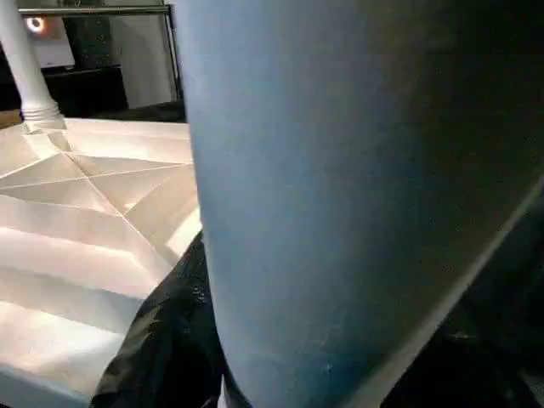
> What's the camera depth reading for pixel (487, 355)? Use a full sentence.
From where the picture was taken, pixel (487, 355) is about 2.4 in away.
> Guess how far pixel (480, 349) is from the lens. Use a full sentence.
As far as I can tell, pixel (480, 349) is 2.4 in from the camera.
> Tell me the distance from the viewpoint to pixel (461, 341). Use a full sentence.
Along the camera's viewing axis, pixel (461, 341) is 2.4 in out.
